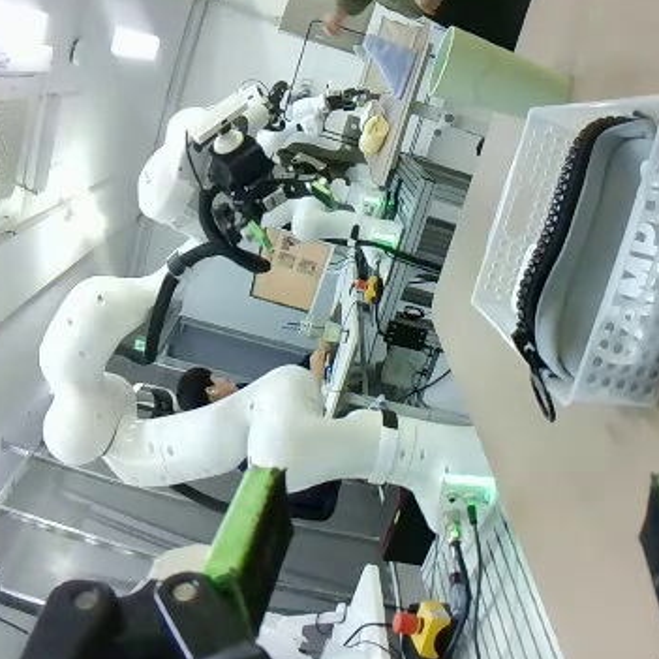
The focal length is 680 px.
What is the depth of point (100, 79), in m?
3.35
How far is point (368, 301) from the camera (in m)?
2.35
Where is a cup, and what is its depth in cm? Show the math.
Position in the image: (490, 64)
Endpoints: (487, 111), (513, 52)
Apparent size = √((513 − 487)² + (111 − 52)²) = 64 px
Actual size ≈ 7.5 cm
Depth = focal length × actual size / apparent size = 680 × 7.5 / 64 = 79.7 cm
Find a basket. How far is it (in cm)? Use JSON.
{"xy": [650, 337], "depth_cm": 43.4}
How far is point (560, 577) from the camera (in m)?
0.51
